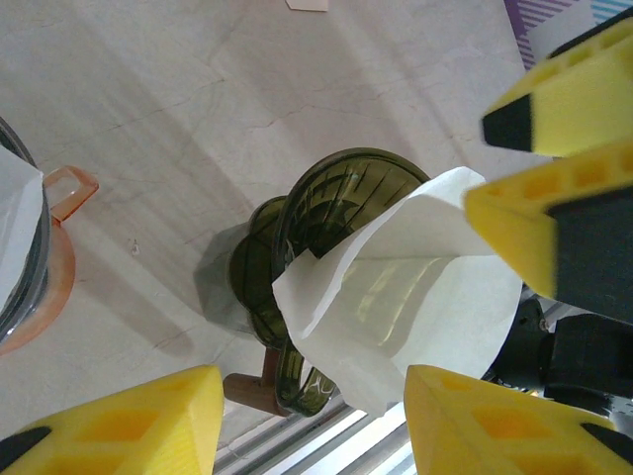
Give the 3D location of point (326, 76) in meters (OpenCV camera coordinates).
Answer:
(0.016, -0.162, 0.387)

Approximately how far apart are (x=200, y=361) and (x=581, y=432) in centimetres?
27.2

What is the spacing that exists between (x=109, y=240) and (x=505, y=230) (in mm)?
254

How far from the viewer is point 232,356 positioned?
1.001 ft

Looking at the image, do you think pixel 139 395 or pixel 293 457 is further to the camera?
pixel 293 457

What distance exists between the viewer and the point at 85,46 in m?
0.28

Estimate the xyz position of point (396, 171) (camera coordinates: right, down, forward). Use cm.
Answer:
(4.1, -3.3, 18.8)

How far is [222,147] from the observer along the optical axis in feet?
1.06

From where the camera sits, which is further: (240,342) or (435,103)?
(435,103)

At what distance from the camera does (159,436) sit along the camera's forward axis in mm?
60

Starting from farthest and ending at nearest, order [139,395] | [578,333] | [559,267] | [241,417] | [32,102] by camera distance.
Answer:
[578,333] > [241,417] > [32,102] > [559,267] > [139,395]

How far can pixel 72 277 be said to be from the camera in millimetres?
258

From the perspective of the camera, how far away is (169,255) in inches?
11.48

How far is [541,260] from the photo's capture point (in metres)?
0.11

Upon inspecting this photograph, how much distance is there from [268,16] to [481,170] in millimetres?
313

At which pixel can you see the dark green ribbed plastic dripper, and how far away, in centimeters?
(336, 193), 18.8 centimeters

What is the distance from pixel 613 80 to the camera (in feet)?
0.45

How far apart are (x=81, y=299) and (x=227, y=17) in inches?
10.38
